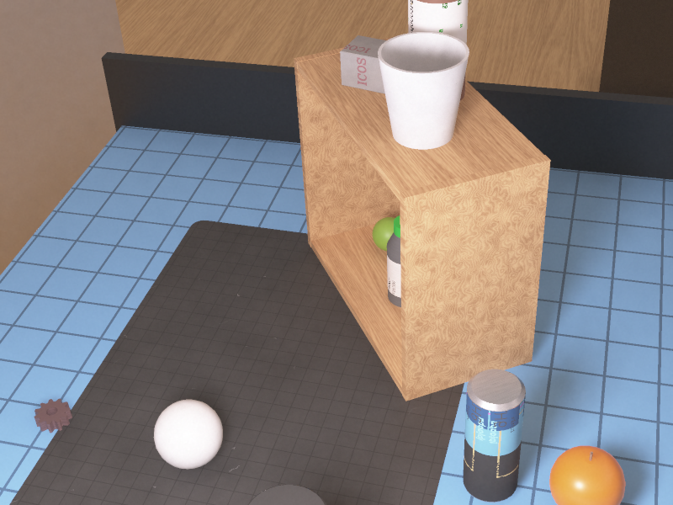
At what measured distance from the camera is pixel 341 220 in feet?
4.388

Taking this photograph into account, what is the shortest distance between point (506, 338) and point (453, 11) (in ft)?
1.150

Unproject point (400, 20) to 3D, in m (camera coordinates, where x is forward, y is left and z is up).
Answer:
(3.573, -0.221, 0.796)

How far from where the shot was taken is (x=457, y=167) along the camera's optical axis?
995 mm

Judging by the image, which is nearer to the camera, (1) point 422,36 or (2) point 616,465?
(2) point 616,465

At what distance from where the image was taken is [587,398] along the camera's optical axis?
111.0 centimetres

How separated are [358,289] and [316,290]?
5.4 centimetres

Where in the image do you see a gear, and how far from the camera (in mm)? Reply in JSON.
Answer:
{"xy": [53, 415], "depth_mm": 1108}

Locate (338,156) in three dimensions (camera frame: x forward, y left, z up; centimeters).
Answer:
(127.9, -0.3, 11.8)

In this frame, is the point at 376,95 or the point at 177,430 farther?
the point at 376,95

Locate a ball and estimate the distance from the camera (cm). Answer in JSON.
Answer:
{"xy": [188, 433], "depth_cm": 101.4}

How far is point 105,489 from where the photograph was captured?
1041 mm

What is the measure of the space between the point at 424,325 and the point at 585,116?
1.622 ft

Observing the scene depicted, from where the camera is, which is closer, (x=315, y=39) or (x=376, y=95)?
(x=376, y=95)

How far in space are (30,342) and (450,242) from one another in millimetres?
529

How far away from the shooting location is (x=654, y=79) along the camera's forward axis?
3.040 meters

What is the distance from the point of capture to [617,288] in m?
1.252

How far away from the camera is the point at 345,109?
43.03 inches

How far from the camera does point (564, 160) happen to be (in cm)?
145.4
